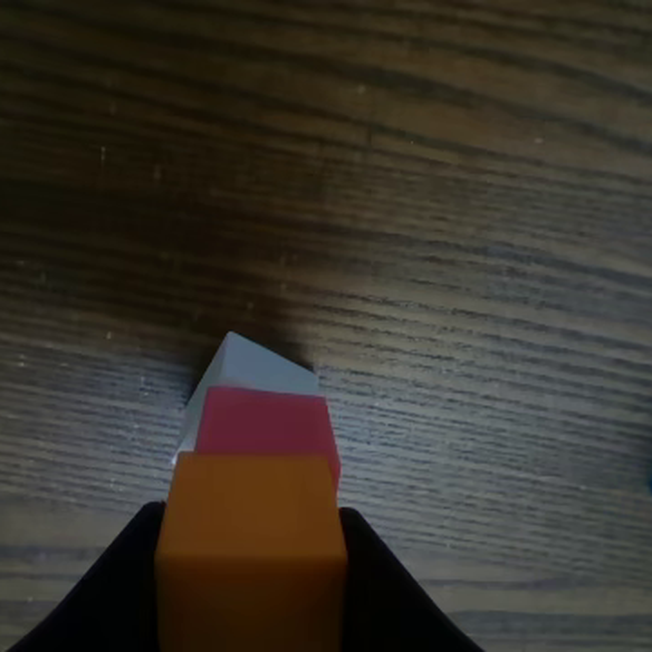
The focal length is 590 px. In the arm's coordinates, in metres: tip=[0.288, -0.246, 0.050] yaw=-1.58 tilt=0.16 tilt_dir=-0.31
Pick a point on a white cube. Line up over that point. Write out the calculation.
White cube: at (259, 368)
Spot straight below the gripper: (243, 544)
Gap right in the image ≈ 0.003 m
Gap up in the image ≈ 0.012 m
Image right, in the arm's axes = (cos(yaw), sin(yaw)) = (cos(-1.58), sin(-1.58)) = (-0.009, -1.000)
Image up, in the arm's axes = (-sin(yaw), cos(yaw)) = (1.000, -0.009)
Move = gap right * image right + gap up * image up = 0.003 * (-0.009, -1.000) + 0.012 * (1.000, -0.009) = (0.012, -0.003) m
Goal = tip + move = (0.288, -0.246) + (0.012, -0.003) = (0.300, -0.249) m
Length of the move = sqrt(0.012^2 + (-0.003)^2) = 0.012 m
Lined up already (within 0.02 m)? 0.012 < 0.02, so yes
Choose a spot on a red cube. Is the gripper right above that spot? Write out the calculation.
Red cube: at (261, 435)
Spot straight below the gripper: (243, 544)
Gap right in the image ≈ 0.004 m
Gap up in the image ≈ 0.009 m
Image right, in the arm's axes = (cos(yaw), sin(yaw)) = (cos(-1.58), sin(-1.58)) = (-0.009, -1.000)
Image up, in the arm's axes = (-sin(yaw), cos(yaw)) = (1.000, -0.009)
Move = gap right * image right + gap up * image up = 0.004 * (-0.009, -1.000) + 0.009 * (1.000, -0.009) = (0.009, -0.004) m
Goal = tip + move = (0.288, -0.246) + (0.009, -0.004) = (0.297, -0.250) m
Length of the move = sqrt(0.009^2 + (-0.004)^2) = 0.010 m
Lined up (within 0.02 m)? 0.010 < 0.02, so yes
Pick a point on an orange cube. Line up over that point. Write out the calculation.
Orange cube: at (250, 517)
Spot straight below the gripper: (243, 544)
Gap right in the image ≈ 0.002 m
Gap up in the image ≈ 0.011 m
Image right, in the arm's axes = (cos(yaw), sin(yaw)) = (cos(-1.58), sin(-1.58)) = (-0.009, -1.000)
Image up, in the arm's axes = (-sin(yaw), cos(yaw)) = (1.000, -0.009)
Move = gap right * image right + gap up * image up = 0.002 * (-0.009, -1.000) + 0.011 * (1.000, -0.009) = (0.011, -0.002) m
Goal = tip + move = (0.288, -0.246) + (0.011, -0.002) = (0.299, -0.248) m
Length of the move = sqrt(0.011^2 + (-0.002)^2) = 0.011 m
Lined up already (within 0.02 m)? 0.011 < 0.02, so yes
